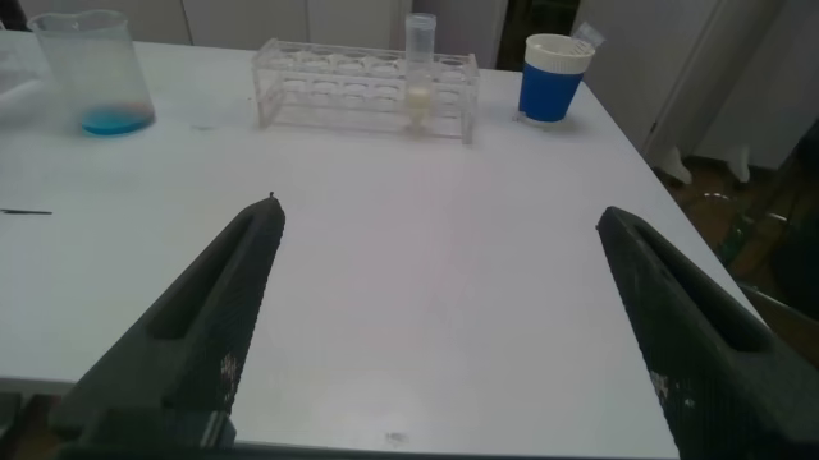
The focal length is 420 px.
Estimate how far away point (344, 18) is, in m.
1.157
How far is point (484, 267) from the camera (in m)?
0.322
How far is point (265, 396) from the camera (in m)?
0.234
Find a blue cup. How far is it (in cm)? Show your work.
Location: (558, 53)
Endpoints: (551, 122), (561, 36)
Apparent size = sqrt((561 - 551)^2 + (122 - 36)^2) = 87 px
Real size: about 10.1 cm
Depth = focal length * real size / apparent size = 420 * 10.1 / 87 = 48.8 cm
